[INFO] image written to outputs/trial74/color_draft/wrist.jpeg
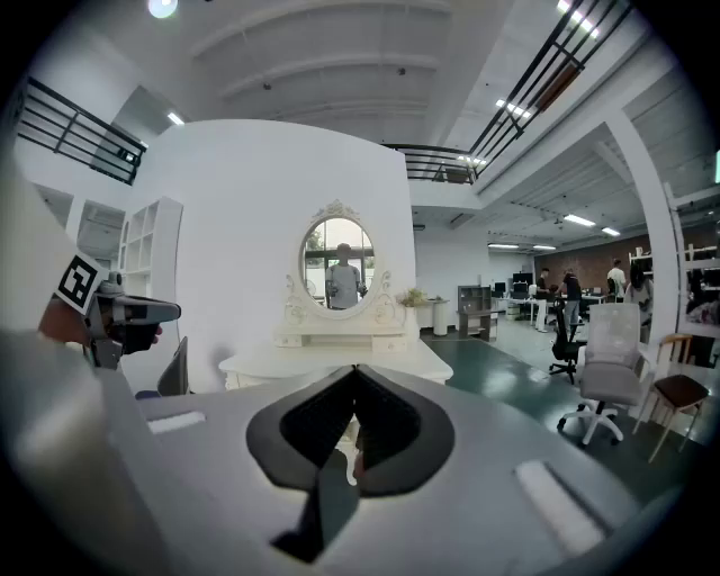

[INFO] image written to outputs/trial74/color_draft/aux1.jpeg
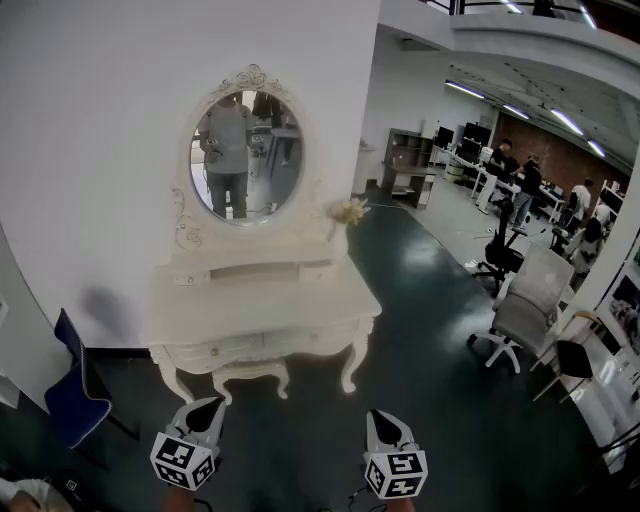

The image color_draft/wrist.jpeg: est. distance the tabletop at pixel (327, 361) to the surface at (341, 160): 124 cm
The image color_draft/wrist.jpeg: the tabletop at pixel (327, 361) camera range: 71 cm
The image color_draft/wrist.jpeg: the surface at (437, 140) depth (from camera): 322 cm
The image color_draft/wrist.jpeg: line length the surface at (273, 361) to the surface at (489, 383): 206 cm
